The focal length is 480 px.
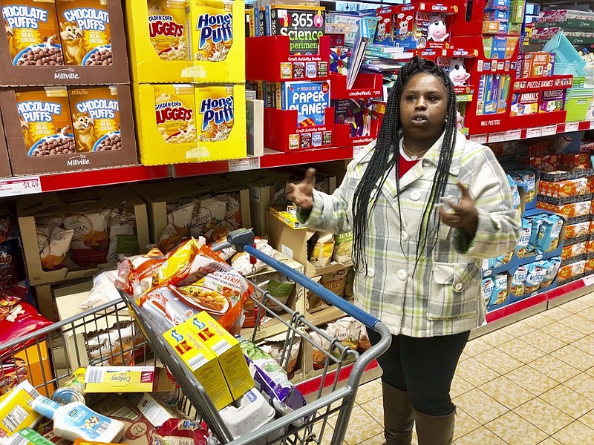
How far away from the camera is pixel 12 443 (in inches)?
40.2

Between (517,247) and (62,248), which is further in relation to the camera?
(517,247)

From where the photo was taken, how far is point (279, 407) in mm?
1062

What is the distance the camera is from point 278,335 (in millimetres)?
2213

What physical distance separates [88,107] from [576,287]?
11.4 feet

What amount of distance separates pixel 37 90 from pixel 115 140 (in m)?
0.26

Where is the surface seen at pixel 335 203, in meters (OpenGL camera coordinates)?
(0.13, 0.06, -1.61)

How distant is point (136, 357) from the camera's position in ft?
5.98

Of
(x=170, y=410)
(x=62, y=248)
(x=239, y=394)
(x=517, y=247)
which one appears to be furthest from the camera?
(x=517, y=247)

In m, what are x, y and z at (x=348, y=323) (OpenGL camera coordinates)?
(0.27, -0.53, -2.50)

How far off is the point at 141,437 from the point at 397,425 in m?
1.13

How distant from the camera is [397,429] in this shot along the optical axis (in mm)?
1908

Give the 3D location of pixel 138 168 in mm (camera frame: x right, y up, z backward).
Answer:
(-540, 184, -1643)

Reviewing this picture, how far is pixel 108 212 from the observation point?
6.65 ft

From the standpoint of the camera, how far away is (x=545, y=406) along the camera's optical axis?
2430 millimetres

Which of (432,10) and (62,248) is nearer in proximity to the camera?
(62,248)

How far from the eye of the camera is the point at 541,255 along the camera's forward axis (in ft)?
10.7

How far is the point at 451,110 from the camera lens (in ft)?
4.87

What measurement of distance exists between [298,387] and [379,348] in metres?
1.44

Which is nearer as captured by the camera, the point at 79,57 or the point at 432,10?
the point at 79,57

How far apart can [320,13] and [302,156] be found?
0.57 meters

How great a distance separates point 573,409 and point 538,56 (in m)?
1.94

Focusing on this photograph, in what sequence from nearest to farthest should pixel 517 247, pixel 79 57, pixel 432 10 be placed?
pixel 79 57 < pixel 432 10 < pixel 517 247
